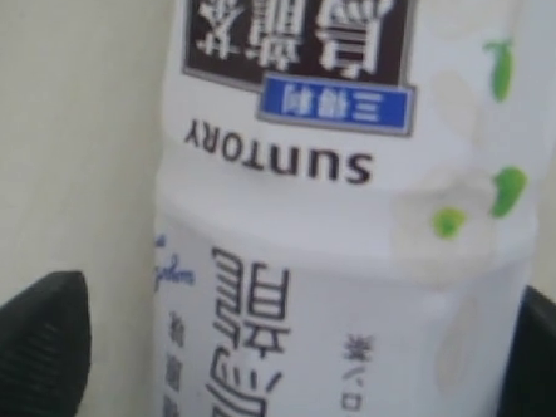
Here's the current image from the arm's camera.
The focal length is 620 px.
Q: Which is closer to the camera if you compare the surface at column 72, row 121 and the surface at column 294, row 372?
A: surface at column 294, row 372
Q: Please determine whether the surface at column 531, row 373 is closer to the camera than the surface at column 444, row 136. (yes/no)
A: No
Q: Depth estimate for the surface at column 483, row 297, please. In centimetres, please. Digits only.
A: 9
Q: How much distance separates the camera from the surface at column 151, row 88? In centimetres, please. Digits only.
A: 14
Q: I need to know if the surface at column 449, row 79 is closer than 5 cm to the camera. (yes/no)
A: No
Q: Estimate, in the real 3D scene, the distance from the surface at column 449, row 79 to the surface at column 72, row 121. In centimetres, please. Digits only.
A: 10
